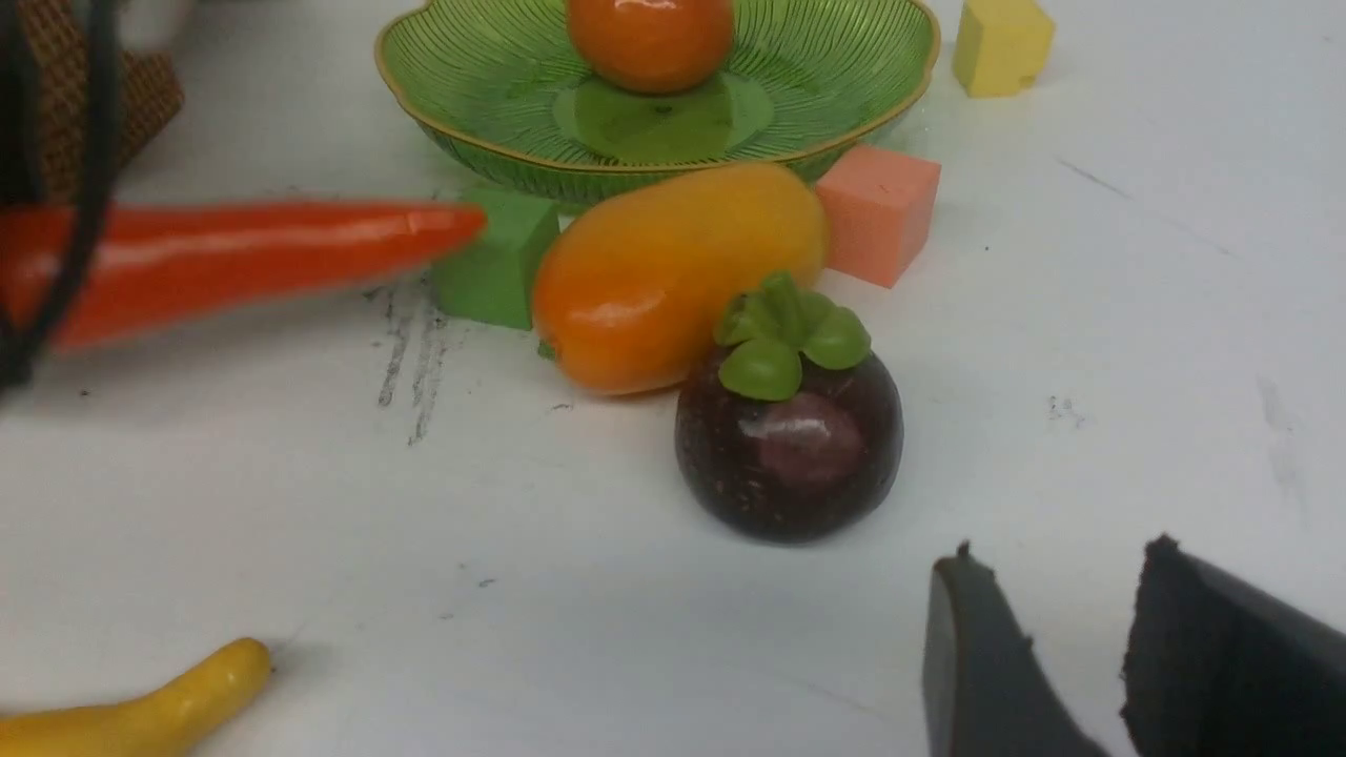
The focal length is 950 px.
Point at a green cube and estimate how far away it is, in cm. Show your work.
Position in the image: (489, 274)
Opposite edges: (474, 320), (513, 191)
Apparent size = sqrt((513 - 474)^2 + (320 - 191)^2) = 135 px
Real size ≈ 4.8 cm
Distance from the camera = focal length * real size / apparent size = 950 * 4.8 / 135 = 33.8 cm
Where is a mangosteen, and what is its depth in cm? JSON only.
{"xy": [788, 452], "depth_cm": 23.9}
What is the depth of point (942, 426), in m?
0.305
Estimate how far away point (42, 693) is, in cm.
24.1
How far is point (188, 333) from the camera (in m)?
0.345
